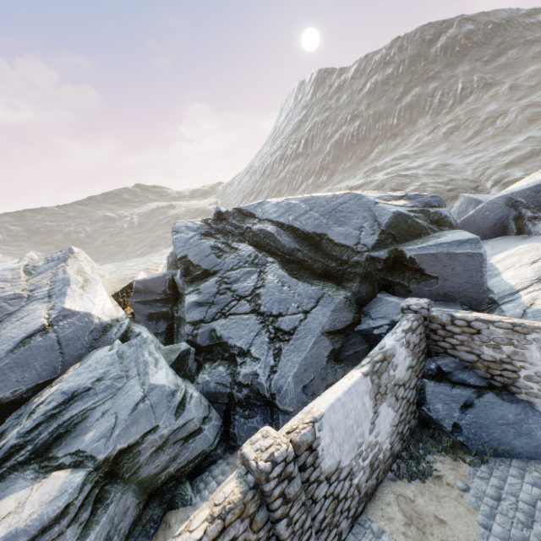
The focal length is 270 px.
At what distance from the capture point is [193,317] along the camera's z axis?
1046cm

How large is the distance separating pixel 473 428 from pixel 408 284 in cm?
461

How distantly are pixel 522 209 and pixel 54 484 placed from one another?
19347 mm

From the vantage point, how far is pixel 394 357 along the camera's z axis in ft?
22.2

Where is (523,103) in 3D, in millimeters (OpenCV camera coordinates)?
(39631, -26134, 42344)

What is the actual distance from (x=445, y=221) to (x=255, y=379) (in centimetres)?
1175

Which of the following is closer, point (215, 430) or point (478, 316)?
point (478, 316)

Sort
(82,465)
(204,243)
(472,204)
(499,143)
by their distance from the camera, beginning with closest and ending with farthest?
(82,465) → (204,243) → (472,204) → (499,143)

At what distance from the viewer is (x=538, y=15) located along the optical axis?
198ft

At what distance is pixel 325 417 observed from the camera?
511cm

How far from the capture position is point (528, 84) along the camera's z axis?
48.3 meters

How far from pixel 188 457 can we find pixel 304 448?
4.55 meters

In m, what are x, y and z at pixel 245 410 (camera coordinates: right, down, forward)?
(-0.77, 4.34, 8.39)

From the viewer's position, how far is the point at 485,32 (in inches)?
2461

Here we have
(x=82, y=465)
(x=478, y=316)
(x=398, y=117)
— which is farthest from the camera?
(x=398, y=117)

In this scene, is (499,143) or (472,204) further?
(499,143)

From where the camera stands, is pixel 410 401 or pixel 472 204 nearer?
pixel 410 401

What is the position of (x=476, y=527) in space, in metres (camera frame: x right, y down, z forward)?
(4.08, 5.09, 5.36)

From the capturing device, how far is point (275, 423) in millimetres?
7848

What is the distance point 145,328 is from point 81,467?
8.00 metres

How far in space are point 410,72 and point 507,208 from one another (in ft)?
255

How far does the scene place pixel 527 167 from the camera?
89.8 ft

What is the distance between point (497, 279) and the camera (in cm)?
985
